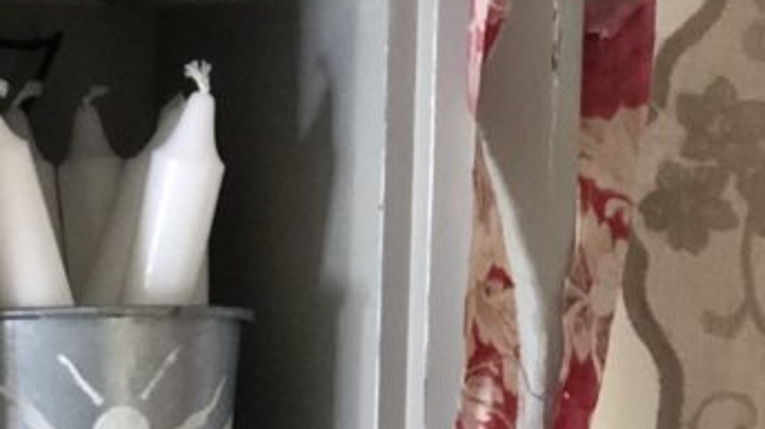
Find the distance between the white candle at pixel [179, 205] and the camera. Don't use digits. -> one hundred forty centimetres
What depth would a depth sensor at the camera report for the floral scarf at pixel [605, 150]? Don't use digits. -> one hundred thirty-nine centimetres
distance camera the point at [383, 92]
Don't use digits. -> one hundred forty-one centimetres
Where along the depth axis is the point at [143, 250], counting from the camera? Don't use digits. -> one hundred forty-one centimetres
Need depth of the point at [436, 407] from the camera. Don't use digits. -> one hundred forty-one centimetres
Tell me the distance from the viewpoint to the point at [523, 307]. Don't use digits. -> one hundred thirty-eight centimetres
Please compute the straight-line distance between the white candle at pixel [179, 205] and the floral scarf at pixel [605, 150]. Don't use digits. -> fourteen centimetres
